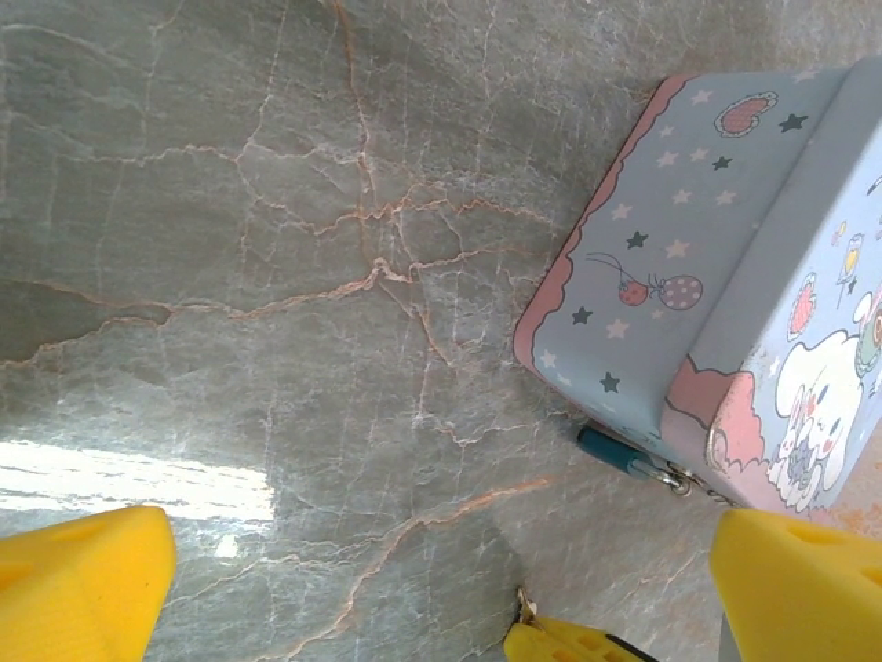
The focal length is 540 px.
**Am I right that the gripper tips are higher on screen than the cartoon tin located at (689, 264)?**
No.

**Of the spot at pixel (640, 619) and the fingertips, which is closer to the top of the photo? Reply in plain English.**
The fingertips are nearer the top of the photo than the spot at pixel (640, 619).

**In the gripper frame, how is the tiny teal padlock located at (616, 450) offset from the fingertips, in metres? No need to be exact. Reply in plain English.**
In the end effector's own frame, reaching the tiny teal padlock located at (616, 450) takes a move of 0.07 m right, 0.07 m down and 0.11 m forward.

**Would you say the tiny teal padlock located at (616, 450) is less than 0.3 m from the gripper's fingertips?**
yes

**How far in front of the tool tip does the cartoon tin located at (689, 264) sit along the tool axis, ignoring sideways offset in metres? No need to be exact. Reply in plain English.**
The gripper's remaining advance to be level with the cartoon tin located at (689, 264) is 0.08 m.

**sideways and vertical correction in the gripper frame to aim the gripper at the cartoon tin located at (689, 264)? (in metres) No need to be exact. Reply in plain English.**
Aligning the claw with the cartoon tin located at (689, 264) in the gripper frame takes 0.07 m right and 0.02 m up.

